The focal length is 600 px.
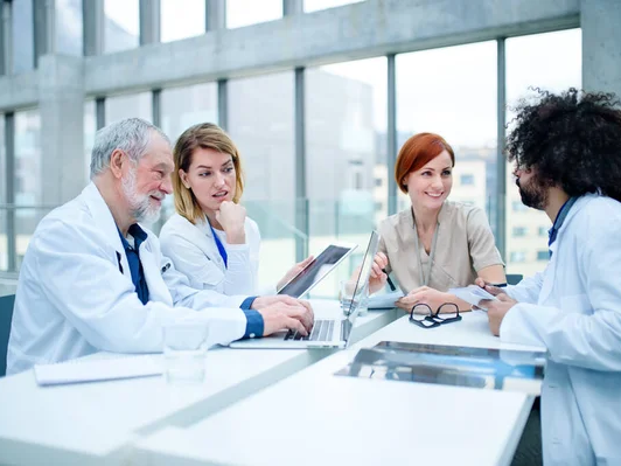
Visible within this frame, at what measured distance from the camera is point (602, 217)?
1.57 metres

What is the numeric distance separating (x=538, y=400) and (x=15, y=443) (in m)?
1.13

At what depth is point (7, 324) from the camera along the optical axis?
230cm

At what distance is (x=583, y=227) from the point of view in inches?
63.4

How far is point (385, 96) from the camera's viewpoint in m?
6.37

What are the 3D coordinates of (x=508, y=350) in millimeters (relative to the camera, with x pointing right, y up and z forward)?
(528, -315, 1610)

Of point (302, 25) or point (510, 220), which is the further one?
point (302, 25)

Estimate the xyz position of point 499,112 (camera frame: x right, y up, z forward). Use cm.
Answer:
(181, 115, 579)

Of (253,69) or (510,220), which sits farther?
(253,69)

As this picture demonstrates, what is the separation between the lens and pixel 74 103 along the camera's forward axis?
8480 mm

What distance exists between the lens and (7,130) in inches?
382

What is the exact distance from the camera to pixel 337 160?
6603 millimetres

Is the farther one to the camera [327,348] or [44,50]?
[44,50]

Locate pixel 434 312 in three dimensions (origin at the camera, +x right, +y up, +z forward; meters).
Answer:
(0.46, -0.29, 2.20)

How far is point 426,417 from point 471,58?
5.38 metres

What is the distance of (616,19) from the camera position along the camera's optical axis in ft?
16.2

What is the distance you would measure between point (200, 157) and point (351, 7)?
4285 mm

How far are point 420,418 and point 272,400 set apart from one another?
30 centimetres

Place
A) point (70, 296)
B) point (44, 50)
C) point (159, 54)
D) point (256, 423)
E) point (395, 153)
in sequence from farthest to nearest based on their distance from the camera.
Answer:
1. point (44, 50)
2. point (159, 54)
3. point (395, 153)
4. point (70, 296)
5. point (256, 423)

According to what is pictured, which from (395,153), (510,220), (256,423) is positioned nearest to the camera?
(256,423)

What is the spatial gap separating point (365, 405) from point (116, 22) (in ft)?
28.0

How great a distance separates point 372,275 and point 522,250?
328 cm

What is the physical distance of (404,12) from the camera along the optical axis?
5.91 m
